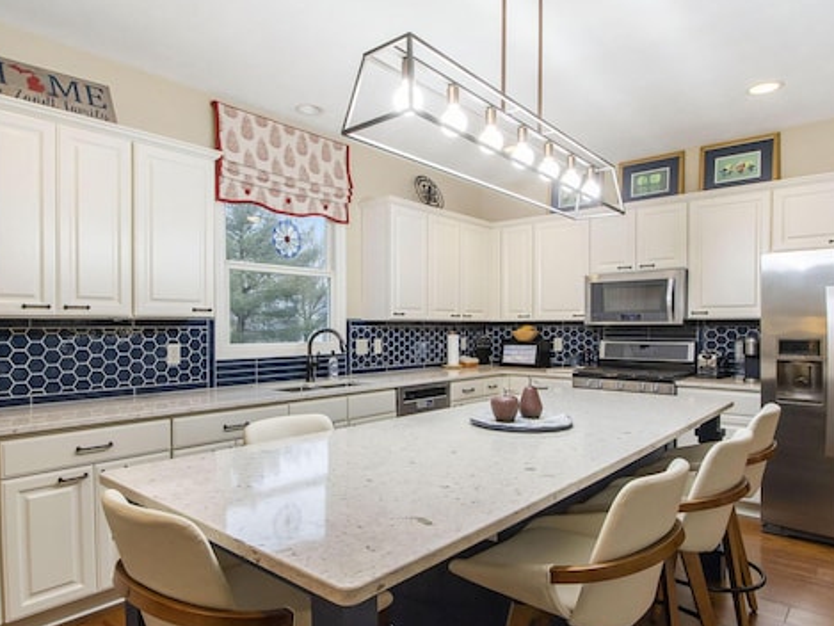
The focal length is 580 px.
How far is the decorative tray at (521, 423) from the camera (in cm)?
209.2
